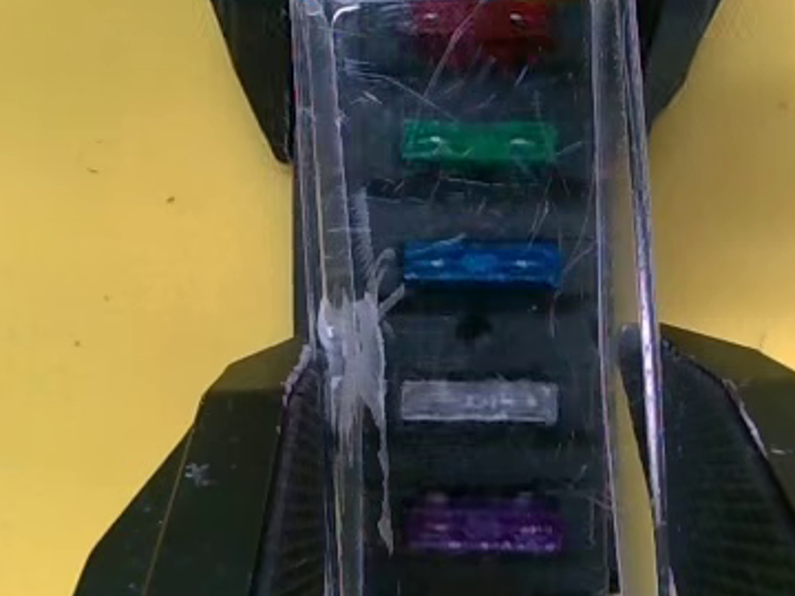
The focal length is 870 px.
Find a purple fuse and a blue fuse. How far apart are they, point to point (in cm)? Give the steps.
Purple fuse: at (520, 526), depth ≈ 9.8 cm
Blue fuse: at (484, 263), depth ≈ 9.6 cm
Offset in the image plane ≈ 3.0 cm
Depth offset = 9.8 − 9.6 = 0.2 cm
Total distance = √(offset in the image plane² + depth offset²) = √(3.0² + 0.2²) = 3.0 cm
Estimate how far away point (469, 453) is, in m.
0.098
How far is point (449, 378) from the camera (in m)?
0.098
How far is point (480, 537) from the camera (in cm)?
9.8
